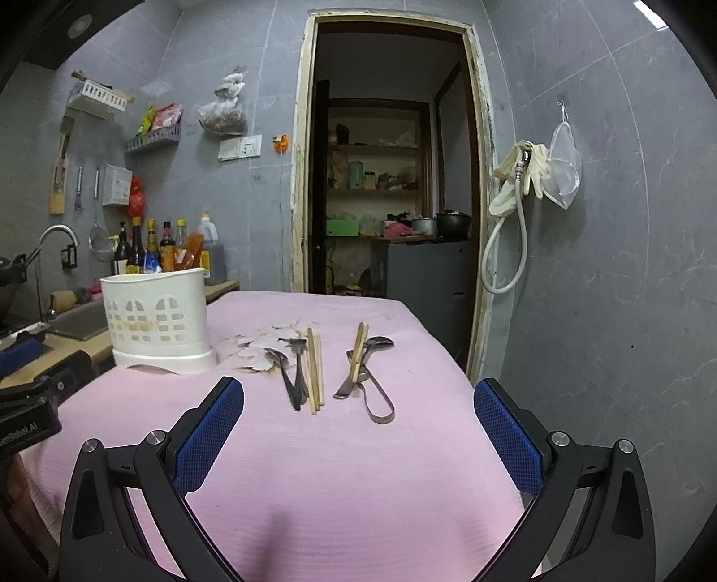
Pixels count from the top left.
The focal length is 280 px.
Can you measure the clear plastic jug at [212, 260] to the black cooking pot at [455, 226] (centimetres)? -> About 115.3 cm
